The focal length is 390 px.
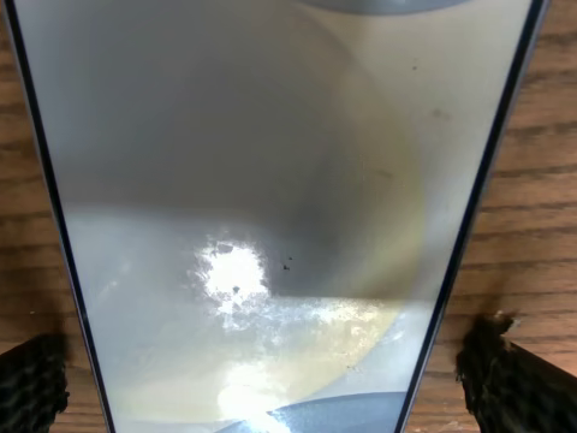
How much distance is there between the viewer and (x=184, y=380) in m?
0.090

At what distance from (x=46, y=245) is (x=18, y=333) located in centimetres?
2.9

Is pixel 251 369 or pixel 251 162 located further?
pixel 251 369

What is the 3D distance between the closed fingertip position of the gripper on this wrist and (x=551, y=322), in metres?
0.072

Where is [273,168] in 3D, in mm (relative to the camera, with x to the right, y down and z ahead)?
(-3, -8, 66)

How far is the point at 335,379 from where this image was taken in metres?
0.092

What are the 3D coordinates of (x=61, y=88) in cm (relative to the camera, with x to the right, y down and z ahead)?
(-3.5, -2.0, 5.8)

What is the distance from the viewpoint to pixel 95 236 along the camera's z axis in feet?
0.229

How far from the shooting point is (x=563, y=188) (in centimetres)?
8.1

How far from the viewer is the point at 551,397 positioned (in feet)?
0.245

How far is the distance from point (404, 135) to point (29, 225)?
7.5cm

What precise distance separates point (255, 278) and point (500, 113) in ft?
0.165

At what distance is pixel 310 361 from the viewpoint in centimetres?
8.9

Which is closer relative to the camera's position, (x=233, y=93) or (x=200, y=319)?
(x=233, y=93)

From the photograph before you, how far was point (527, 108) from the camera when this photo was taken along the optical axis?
0.073m

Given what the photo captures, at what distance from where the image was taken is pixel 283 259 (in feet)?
0.243

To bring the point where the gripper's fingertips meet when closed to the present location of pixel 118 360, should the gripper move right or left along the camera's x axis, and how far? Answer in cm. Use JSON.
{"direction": "left", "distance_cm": 2.9}

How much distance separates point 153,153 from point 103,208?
0.015 m

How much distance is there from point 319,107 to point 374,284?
0.037 metres

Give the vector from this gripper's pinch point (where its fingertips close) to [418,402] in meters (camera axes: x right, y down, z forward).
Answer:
(0.045, 0.017, 0.015)

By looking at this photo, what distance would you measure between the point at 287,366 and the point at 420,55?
2.66 inches

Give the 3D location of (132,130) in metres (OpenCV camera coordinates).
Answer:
(-0.025, -0.014, 0.061)

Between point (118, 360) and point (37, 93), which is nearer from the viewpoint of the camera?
point (37, 93)

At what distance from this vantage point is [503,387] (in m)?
0.086
